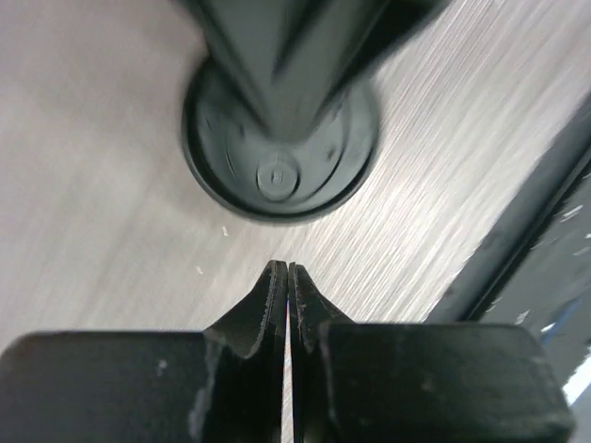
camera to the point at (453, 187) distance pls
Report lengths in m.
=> 0.276
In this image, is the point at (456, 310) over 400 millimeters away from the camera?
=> No.
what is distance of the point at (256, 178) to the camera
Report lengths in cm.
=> 15.7
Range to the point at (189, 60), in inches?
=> 9.4
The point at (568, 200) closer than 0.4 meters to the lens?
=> Yes.
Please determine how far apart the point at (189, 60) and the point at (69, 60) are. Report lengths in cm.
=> 7.5
